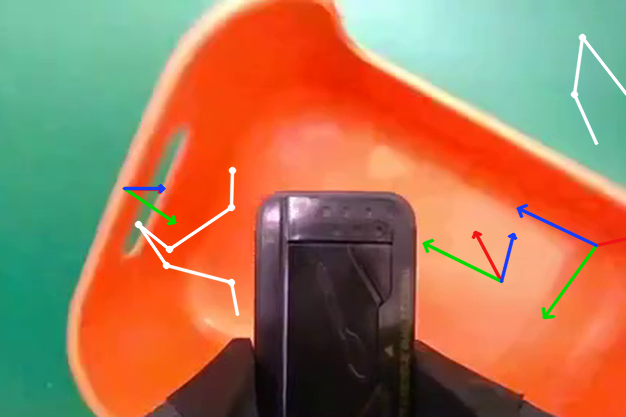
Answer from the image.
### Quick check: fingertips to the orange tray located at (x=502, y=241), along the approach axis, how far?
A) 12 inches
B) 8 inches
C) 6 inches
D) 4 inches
D

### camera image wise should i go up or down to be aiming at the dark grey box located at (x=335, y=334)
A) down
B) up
B

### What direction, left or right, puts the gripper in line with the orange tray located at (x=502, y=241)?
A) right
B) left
A

